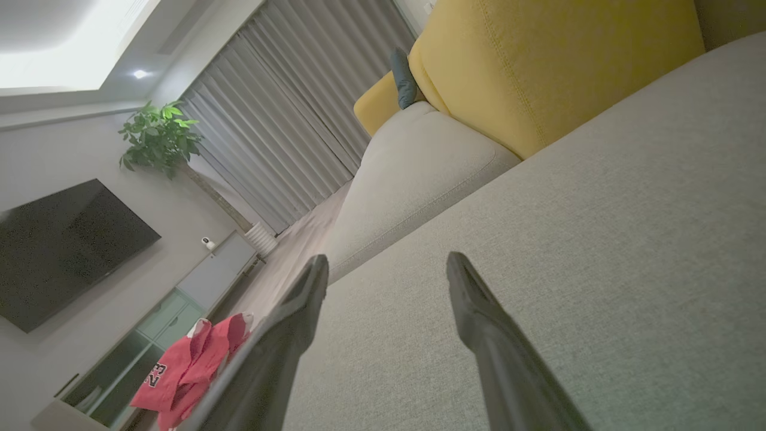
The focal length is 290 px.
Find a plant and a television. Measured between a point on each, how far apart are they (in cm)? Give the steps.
Plant: at (159, 134), depth ≈ 294.5 cm
Television: at (66, 246), depth ≈ 206.8 cm
Gap in the image plane ≈ 112.0 cm
Depth gap = 294.5 − 206.8 = 87.7 cm
Distance = √(gap in the image plane² + depth gap²) = √(112.0² + 87.7²) = 142.3 cm
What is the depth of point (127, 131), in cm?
290.5
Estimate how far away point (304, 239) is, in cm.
294.0
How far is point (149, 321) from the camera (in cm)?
203.8
